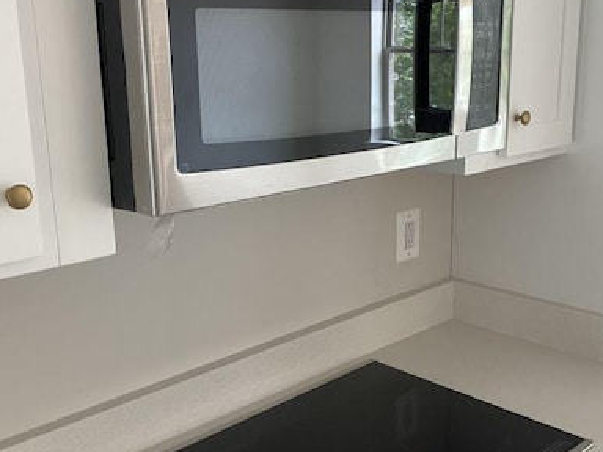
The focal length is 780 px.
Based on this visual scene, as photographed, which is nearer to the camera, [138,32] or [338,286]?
[138,32]

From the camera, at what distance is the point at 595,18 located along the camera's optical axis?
61.3 inches

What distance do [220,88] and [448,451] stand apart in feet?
2.58

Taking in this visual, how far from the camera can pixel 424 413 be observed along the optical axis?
149 centimetres

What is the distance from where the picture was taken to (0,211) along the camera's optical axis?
0.81 m

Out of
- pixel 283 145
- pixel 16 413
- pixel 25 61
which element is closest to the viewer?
pixel 25 61

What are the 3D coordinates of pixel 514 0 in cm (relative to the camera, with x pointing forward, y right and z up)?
(136, 37, 40)

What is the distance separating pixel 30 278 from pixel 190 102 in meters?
0.46

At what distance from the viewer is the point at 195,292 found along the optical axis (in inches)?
56.1

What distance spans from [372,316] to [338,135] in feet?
2.51

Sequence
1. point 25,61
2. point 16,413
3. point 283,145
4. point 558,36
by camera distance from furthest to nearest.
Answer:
point 558,36, point 16,413, point 283,145, point 25,61

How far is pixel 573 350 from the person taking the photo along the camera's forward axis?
172 cm

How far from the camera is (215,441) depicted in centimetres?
139

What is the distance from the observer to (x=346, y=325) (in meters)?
1.68

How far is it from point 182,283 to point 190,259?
0.15 ft

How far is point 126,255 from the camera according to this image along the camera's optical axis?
1306 millimetres

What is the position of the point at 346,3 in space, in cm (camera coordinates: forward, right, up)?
(103, 6, 30)

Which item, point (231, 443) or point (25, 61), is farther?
point (231, 443)

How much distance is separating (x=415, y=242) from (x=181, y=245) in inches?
26.1

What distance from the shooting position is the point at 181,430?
1417 millimetres

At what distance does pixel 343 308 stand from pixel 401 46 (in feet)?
2.42

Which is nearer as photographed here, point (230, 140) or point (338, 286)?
point (230, 140)

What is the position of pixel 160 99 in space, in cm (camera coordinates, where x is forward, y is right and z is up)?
(87, -16, 14)
